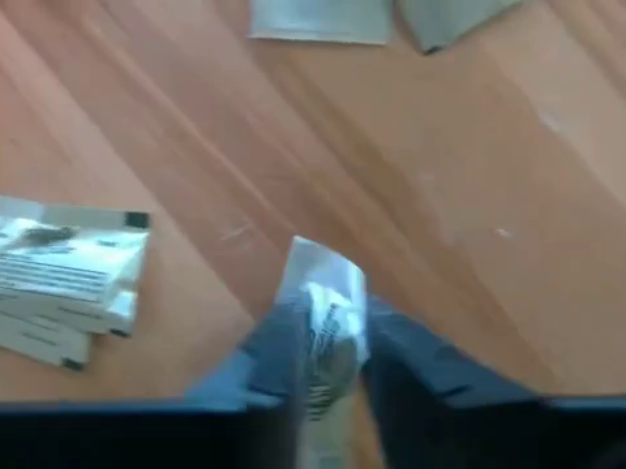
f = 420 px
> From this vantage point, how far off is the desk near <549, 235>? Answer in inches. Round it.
4 inches.
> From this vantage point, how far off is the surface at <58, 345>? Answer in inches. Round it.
5 inches.
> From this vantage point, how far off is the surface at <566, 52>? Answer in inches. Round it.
4 inches.
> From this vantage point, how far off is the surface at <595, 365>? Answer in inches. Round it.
4 inches.
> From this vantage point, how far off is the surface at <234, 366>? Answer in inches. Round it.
3 inches.
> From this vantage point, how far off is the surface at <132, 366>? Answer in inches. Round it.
5 inches.
